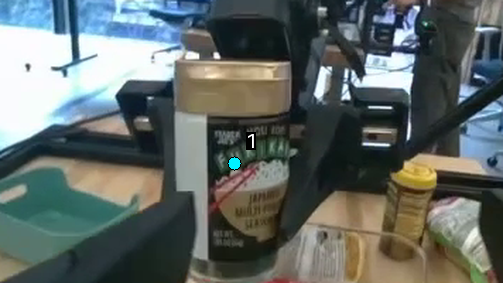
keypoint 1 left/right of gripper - Left.
